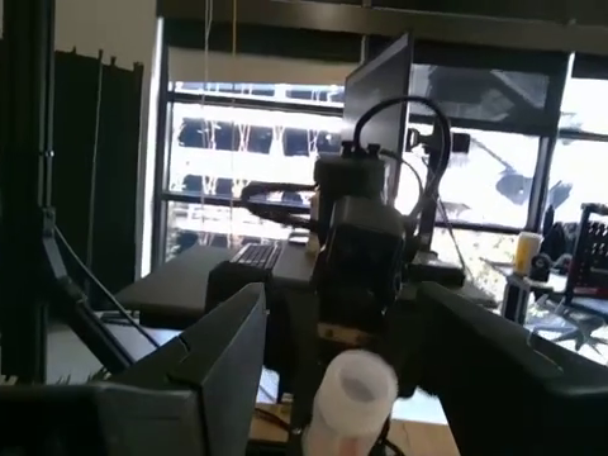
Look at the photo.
<question>How far is the white cap located at (357, 392) displaced sideways from the gripper fingers?</question>
<answer>Right by 12 millimeters.</answer>
<question>Give me the depth of the white cap located at (357, 392).
1. 91 millimeters 2. 190 millimeters</question>
<answer>2.</answer>
<question>From the camera's perspective on the wrist, up or down to point at the white cap located at (357, 392)?
1. down 2. up</question>
<answer>1.</answer>
